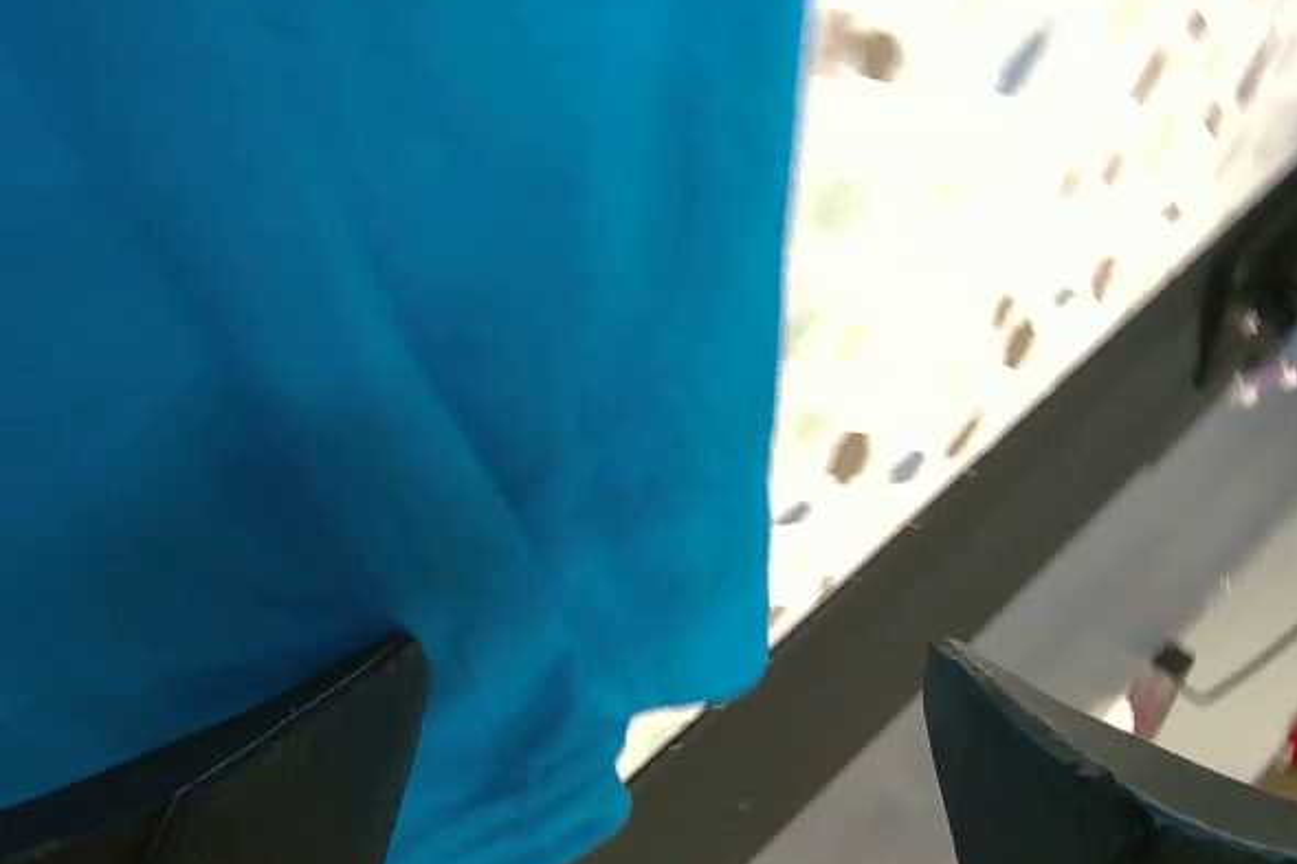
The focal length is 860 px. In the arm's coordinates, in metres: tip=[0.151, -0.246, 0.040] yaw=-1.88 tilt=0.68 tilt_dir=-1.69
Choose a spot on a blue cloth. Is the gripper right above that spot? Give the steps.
Blue cloth: at (392, 269)
Spot straight below the gripper: (588, 565)
Gap right in the picture ≈ -0.020 m
Gap up in the picture ≈ 0.064 m
Picture right, in the arm's axes = (cos(yaw), sin(yaw)) = (cos(-1.88), sin(-1.88)) = (-0.304, -0.953)
Picture up, in the arm's axes = (-sin(yaw), cos(yaw)) = (0.953, -0.304)
Move = gap right * picture right + gap up * picture up = -0.020 * (-0.304, -0.953) + 0.064 * (0.953, -0.304) = (0.067, 0.000) m
New position = tip + move = (0.151, -0.246) + (0.067, 0.000) = (0.218, -0.246) m
Distance to move = sqrt(0.067^2 + 0.000^2) = 0.067 m
Lined up (within 0.02 m)? 0.067 >= 0.02, so no
